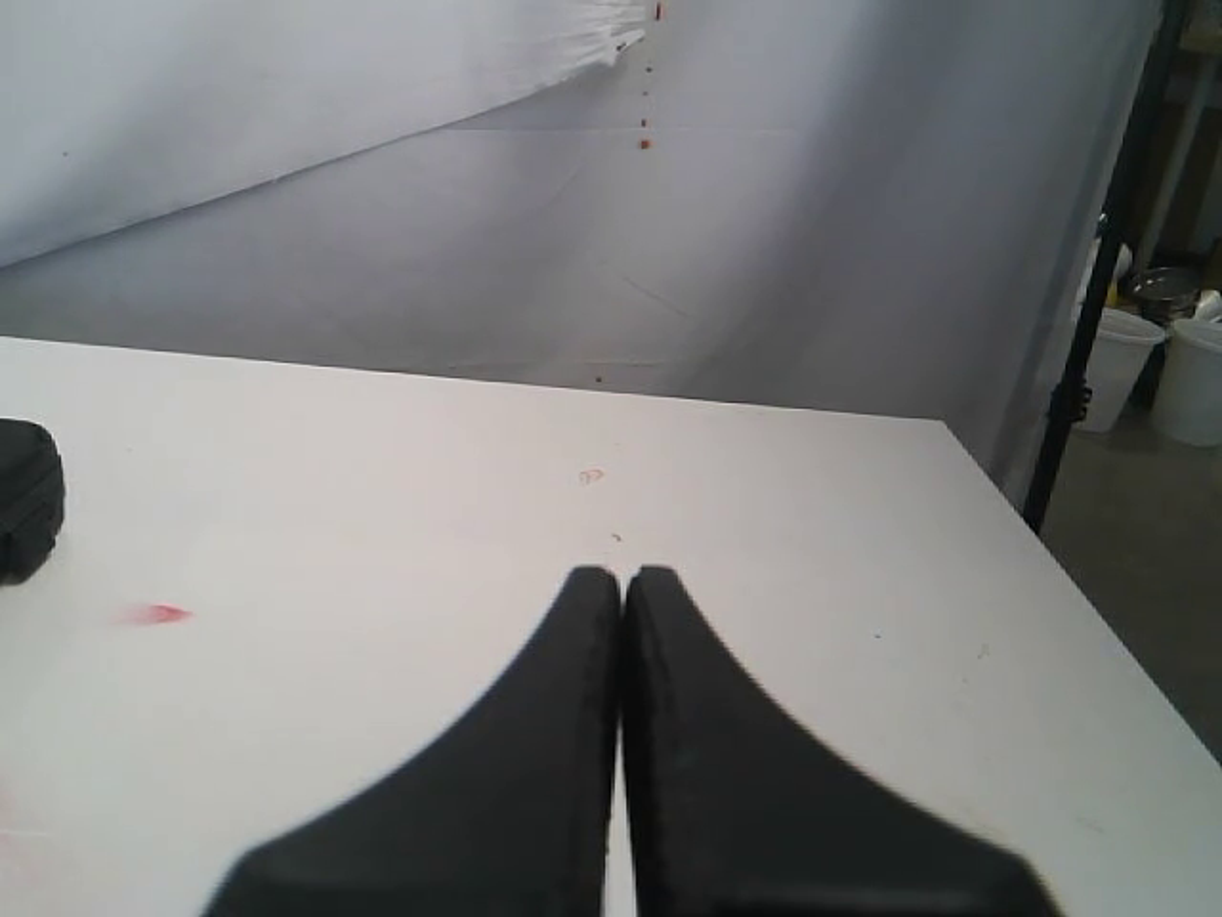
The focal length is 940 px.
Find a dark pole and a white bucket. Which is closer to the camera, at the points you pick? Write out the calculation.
Dark pole: pixel (1135, 148), depth ≈ 91.0 cm
White bucket: pixel (1190, 390), depth ≈ 257.7 cm
Depths: 91.0 < 257.7
Answer: dark pole
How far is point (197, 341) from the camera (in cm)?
96.9
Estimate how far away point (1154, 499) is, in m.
2.253
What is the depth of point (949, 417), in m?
1.065
